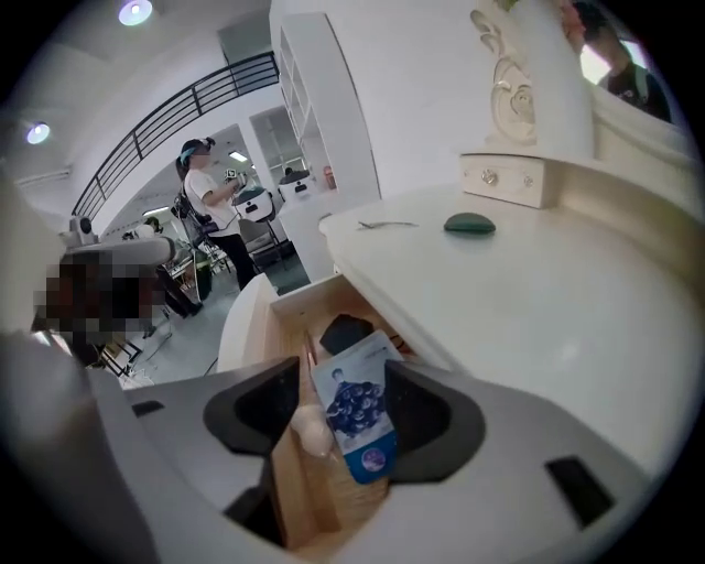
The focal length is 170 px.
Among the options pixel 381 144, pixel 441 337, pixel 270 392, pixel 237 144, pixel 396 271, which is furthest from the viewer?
pixel 237 144

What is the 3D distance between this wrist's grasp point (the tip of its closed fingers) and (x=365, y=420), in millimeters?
112

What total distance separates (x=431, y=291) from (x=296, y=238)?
919 mm

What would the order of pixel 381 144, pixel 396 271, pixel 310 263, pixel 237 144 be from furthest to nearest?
pixel 237 144
pixel 310 263
pixel 381 144
pixel 396 271

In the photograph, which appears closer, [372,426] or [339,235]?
[372,426]

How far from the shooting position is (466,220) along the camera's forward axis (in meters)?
0.154

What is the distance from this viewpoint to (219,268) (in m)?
2.995

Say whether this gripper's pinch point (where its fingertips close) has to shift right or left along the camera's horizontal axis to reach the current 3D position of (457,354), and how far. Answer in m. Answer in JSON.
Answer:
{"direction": "right", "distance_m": 0.064}

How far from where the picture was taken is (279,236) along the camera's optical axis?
7.434 ft

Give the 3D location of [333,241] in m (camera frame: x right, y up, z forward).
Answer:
(-0.018, 0.057, 0.239)

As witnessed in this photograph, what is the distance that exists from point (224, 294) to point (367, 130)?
8.235 feet

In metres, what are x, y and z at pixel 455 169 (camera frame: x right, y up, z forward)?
(0.325, 0.331, 0.385)

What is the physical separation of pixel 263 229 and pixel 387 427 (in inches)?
93.21

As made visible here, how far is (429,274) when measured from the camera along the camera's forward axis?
12.4cm

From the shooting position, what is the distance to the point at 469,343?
0.073m

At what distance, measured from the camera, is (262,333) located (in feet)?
0.662

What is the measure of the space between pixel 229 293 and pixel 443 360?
101.62 inches

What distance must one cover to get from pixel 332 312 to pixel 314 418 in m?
0.174

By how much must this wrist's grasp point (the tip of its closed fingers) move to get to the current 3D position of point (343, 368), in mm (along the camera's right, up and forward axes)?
(4, -62, 97)

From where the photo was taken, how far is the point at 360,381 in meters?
0.187

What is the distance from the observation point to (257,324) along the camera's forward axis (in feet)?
0.664

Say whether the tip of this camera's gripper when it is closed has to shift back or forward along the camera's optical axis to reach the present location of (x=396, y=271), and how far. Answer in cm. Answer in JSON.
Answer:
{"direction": "forward", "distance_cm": 3.3}

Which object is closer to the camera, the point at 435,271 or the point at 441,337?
the point at 441,337

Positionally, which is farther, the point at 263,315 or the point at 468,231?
the point at 263,315

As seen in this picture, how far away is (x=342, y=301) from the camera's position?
0.288 meters

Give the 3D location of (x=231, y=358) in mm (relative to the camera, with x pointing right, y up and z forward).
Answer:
(-122, -84, 149)

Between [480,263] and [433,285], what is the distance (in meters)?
0.049
